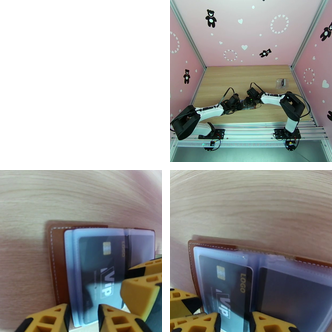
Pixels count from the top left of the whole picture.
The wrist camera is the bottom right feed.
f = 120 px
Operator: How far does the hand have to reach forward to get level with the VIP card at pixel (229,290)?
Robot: About 1.5 cm.
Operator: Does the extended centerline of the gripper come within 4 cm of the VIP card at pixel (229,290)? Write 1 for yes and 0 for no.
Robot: 1
